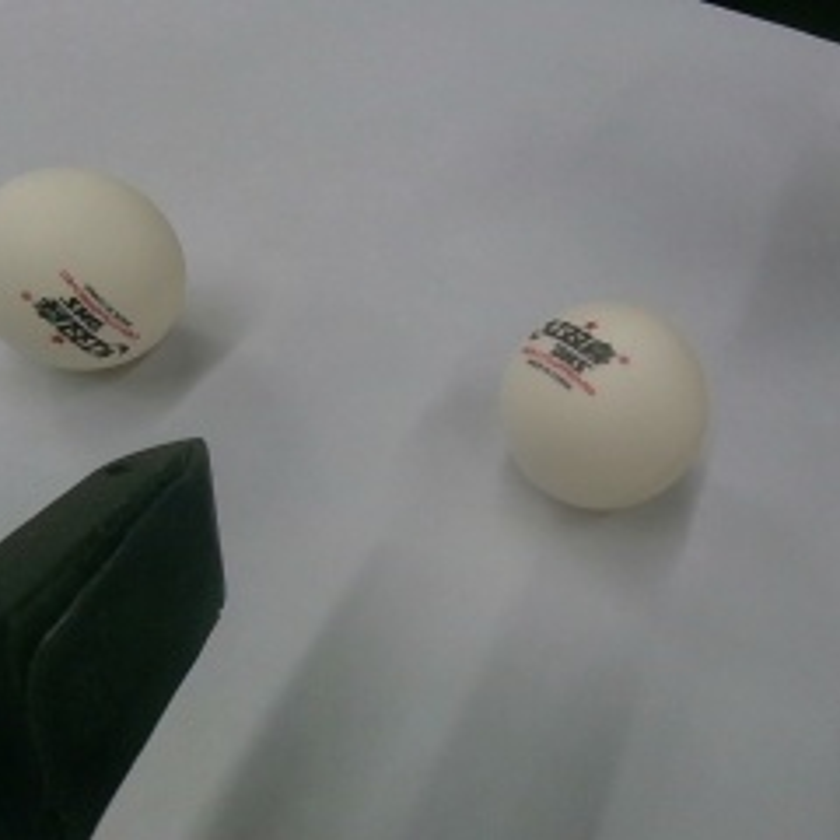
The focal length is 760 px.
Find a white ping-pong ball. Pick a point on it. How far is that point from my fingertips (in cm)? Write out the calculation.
Where the fingertips would meet: at (555, 470), depth ≈ 11.4 cm
White ping-pong ball: at (75, 264), depth ≈ 13.7 cm
Forward = object depth - fingertip depth = 13.7 - 11.4 = 2.3 cm
Right of the fingertips ≈ -8.5 cm
Down from the fingertips ≈ -3.6 cm
Total distance = sqrt(forward^2 + right^2 + down^2) = sqrt(2.3^2 + (-8.5)^2 + (-3.6)^2) = 9.5 cm
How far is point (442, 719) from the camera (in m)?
0.126
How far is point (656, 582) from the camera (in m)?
0.149
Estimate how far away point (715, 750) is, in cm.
12.9
